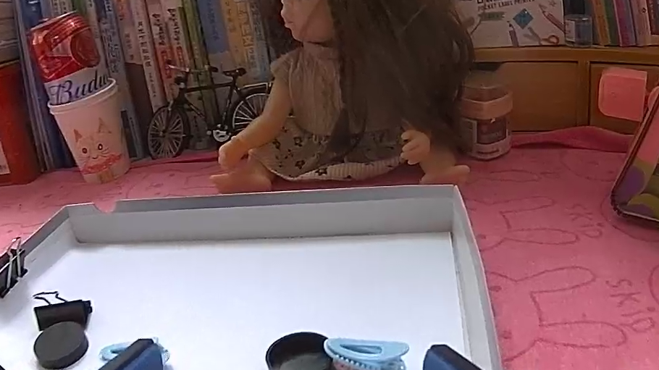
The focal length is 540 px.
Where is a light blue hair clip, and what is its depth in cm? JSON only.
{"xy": [374, 358], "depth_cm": 23.9}
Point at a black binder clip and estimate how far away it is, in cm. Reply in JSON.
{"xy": [8, 266], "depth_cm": 32.6}
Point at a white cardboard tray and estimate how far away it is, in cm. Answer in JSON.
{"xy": [209, 276], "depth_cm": 34.6}
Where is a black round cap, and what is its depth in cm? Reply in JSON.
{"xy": [297, 360], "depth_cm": 25.1}
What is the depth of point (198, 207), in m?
0.385
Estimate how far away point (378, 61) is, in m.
0.389
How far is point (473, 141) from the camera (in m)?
0.453
